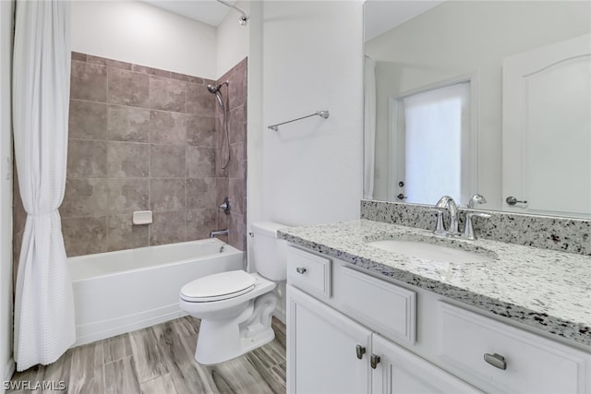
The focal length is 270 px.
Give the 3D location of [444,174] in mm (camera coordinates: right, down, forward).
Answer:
(600, -89, 1098)

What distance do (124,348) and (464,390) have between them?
78.0 inches

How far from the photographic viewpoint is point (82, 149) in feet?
7.60

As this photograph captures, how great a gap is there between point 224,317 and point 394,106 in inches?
59.8

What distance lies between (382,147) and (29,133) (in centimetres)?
191

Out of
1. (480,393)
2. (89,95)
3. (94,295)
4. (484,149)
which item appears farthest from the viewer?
(89,95)

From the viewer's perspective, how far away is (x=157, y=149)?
2.64 m

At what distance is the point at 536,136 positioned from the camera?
862 mm

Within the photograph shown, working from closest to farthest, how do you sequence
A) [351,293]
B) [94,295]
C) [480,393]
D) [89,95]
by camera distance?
[480,393] → [351,293] → [94,295] → [89,95]

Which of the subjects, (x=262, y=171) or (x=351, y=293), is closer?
(x=351, y=293)

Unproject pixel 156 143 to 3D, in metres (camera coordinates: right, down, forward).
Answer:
(-1.34, -0.52, 2.64)

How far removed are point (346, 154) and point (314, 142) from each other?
0.30 metres

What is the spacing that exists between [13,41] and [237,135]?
149cm

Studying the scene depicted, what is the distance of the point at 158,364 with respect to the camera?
161 centimetres

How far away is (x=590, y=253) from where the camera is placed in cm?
75

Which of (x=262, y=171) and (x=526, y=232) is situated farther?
(x=262, y=171)

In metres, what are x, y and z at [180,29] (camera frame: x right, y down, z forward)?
(-1.15, -1.68, 2.73)

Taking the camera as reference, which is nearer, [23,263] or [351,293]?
[351,293]

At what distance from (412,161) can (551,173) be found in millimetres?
472

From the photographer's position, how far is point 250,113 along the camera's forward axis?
2309mm

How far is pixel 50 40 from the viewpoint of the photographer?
1574 mm

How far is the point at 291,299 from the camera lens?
1079 mm

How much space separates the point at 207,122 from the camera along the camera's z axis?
291cm
